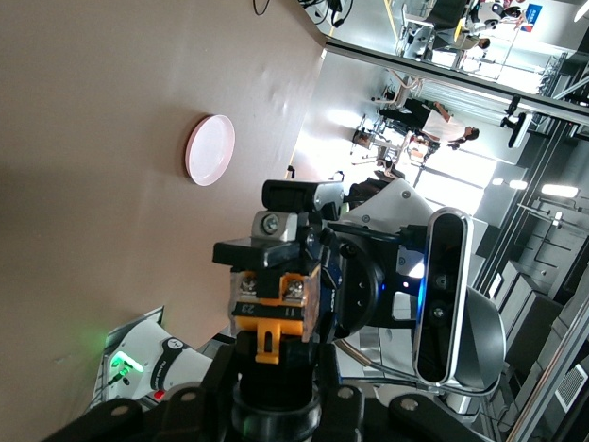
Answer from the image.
**I want to know how far point (374, 431) is from the camera.**
104 mm

**Tell me how far into the scene point (394, 268) sits, measured from the camera.**
229 mm

**At what distance from the camera does point (408, 276) appear?**
226 mm

**Between point (193, 239) and point (259, 170), which is at greater depth?**
point (259, 170)

**Note to self: check how much farther point (188, 318) is from the camera than point (413, 239).**
984 mm

**Estimate how far point (413, 239) lies from point (374, 431) in the physical scene.**
138 mm

**In three-dimensional space, how far apart are point (259, 170) and point (408, 276)?**
1090 mm

